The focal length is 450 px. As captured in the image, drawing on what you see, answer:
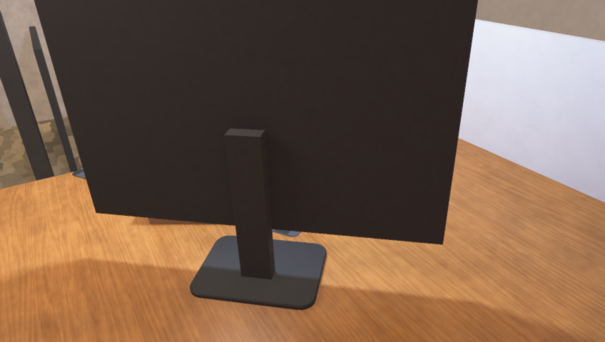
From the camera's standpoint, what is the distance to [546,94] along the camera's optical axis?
1040 millimetres

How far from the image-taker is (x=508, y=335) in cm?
67.6

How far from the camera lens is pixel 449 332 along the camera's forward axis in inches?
26.96

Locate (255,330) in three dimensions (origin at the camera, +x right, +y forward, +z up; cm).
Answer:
(-7.2, 70.0, -24.6)

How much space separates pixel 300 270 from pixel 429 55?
1.401 feet

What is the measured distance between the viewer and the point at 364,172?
2.241 ft

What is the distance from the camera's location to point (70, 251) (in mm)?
890

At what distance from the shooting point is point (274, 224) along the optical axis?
29.99 inches

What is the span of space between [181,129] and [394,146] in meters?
0.329

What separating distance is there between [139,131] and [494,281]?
64.6 centimetres

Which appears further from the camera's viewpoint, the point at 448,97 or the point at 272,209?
the point at 272,209

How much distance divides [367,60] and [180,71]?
0.271 meters

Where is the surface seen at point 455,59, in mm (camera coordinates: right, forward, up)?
(196, 581, 143)

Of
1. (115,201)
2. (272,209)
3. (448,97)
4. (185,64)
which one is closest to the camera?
(448,97)

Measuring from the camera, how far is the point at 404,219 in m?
0.707

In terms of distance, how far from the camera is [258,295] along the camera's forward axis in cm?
75.3

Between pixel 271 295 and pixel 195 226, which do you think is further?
pixel 195 226

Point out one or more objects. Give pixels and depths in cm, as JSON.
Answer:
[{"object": "monitor", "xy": [267, 123], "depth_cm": 67.6}]
